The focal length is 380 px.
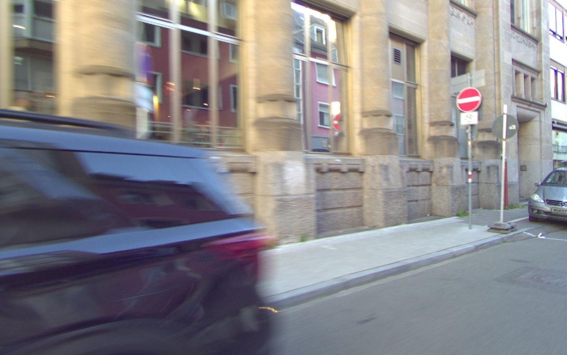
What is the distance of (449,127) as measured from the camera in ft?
39.1

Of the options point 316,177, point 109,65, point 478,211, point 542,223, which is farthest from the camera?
point 478,211

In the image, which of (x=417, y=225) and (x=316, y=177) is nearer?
(x=316, y=177)

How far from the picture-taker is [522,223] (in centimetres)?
1028

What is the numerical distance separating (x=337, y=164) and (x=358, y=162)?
0.77 m

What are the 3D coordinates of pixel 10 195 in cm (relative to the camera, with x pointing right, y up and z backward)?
(-101, -6, -140)

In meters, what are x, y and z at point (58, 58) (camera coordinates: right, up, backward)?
(-3.42, 1.75, -5.75)

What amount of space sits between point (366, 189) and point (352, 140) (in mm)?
1290

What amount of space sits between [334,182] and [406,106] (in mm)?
4310

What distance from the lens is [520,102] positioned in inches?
599

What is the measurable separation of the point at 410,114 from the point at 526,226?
4.71 metres

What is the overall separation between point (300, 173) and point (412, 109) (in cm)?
631

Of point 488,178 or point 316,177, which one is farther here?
point 488,178

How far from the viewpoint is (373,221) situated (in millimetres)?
9662

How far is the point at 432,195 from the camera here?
1191 centimetres

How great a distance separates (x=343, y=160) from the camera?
9.24m

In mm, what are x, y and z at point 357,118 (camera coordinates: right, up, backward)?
(1946, 1487, -9996)

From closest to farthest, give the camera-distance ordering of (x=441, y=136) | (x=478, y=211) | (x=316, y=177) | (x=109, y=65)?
1. (x=109, y=65)
2. (x=316, y=177)
3. (x=441, y=136)
4. (x=478, y=211)

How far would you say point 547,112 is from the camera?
1709 centimetres

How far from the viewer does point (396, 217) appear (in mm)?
9719

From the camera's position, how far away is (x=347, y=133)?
33.3ft

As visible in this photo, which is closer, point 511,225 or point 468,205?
point 511,225

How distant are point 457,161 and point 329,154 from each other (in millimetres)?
5186
